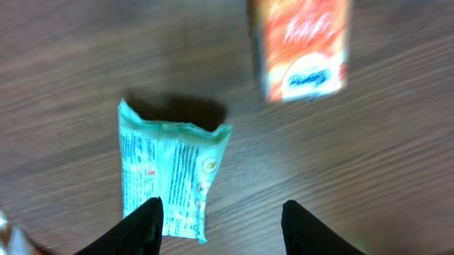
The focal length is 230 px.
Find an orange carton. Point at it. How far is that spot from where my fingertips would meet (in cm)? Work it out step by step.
Where the fingertips would meet: pixel (224, 210), depth ≈ 9.5 cm
Orange carton: pixel (301, 46), depth ≈ 13.8 cm
Forward = object depth - fingertip depth = 13.8 - 9.5 = 4.3 cm
Right of the fingertips ≈ 4.6 cm
Down from the fingertips ≈ -8.3 cm
Straight-line distance = √(forward² + right² + down²) = √(4.3² + 4.6² + (-8.3)²) = 10.4 cm
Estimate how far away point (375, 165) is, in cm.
21.4
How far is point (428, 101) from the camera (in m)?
0.191
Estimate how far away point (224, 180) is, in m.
0.206
